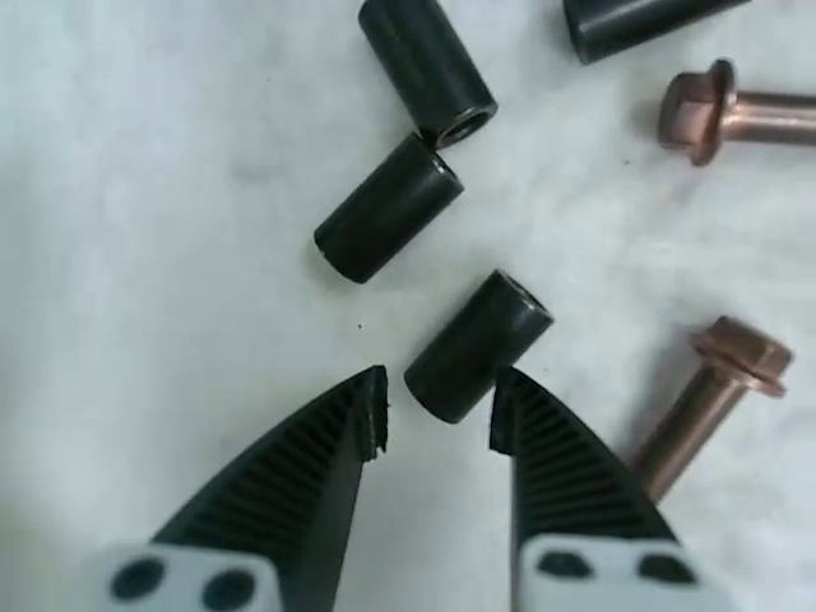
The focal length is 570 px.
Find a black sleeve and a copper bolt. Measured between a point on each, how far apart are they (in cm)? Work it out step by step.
Black sleeve: pixel (480, 343), depth: about 12.6 cm
Copper bolt: pixel (715, 383), depth: about 11.5 cm
Difference in the image plane: about 4.6 cm
Depth difference = 12.6 - 11.5 = 1.1 cm
Distance = sqrt(difference in the image plane^2 + depth difference^2) = sqrt(4.6^2 + 1.1^2) = 4.7 cm
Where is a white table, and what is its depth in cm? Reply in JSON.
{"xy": [153, 191], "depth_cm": 15.9}
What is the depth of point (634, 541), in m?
0.08
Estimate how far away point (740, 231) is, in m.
0.12
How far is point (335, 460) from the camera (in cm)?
10.0
